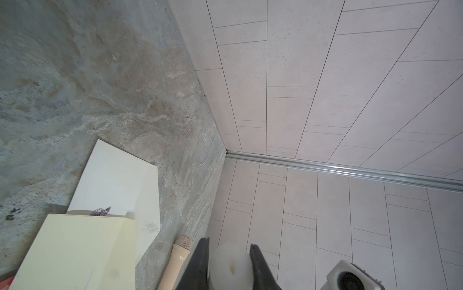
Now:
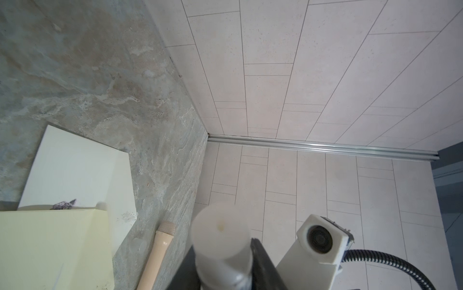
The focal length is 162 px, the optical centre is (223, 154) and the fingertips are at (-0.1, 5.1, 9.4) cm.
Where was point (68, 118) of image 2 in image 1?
[113, 133]
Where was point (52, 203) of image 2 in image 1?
[92, 209]
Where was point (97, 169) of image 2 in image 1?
[130, 180]
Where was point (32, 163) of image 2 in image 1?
[82, 172]
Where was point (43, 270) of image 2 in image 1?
[76, 273]
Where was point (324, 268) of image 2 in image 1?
out of view
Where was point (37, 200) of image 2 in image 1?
[82, 205]
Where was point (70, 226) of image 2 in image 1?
[103, 232]
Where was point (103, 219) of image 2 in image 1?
[130, 228]
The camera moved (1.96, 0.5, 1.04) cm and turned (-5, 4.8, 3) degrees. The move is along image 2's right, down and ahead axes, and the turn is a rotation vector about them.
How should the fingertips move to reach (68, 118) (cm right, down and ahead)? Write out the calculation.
Match in image 1: (113, 133)
Lens distortion: small
Corrected for the turn = (113, 133) rotated by (5, -4.8, -3) degrees = (89, 123)
Shift in x = 89 - 68 = 21 px
Pixels from centre = 89 - 223 = -134 px
Depth = (focal length · move right - pixels from centre · move ahead) / shift = (162 · 1.96 - (-134) · 1.04) / 21 = (317.52 - (-139.36)) / 21 = 456.88 / 21 = 21.8 cm
Right of the camera ≈ -20.9 cm
Down from the camera ≈ -4.6 cm
Offset = (right, down, depth) - fingertips = (-20.9, -4.6, 21.8) - (-0.1, 5.1, 9.4) = (-20.8, -9.7, 12.4) cm
Between the fingers? no
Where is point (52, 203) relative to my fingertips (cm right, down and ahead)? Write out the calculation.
Match in image 1: (92, 209)
Lens distortion: small
Corrected for the turn = (92, 209) rotated by (5, -4.8, -3) degrees = (75, 204)
Shift in x = 75 - 52 = 23 px
Pixels from centre = 75 - 223 = -148 px
Depth = (focal length · move right - pixels from centre · move ahead) / shift = (162 · 1.96 - (-148) · 1.04) / 23 = (317.52 - (-153.92)) / 23 = 471.44 / 23 = 20.5 cm
Right of the camera ≈ -21.7 cm
Down from the camera ≈ 5.7 cm
Offset = (right, down, depth) - fingertips = (-21.7, 5.7, 20.5) - (-0.1, 5.1, 9.4) = (-21.6, 0.6, 11.1) cm
Between the fingers? no
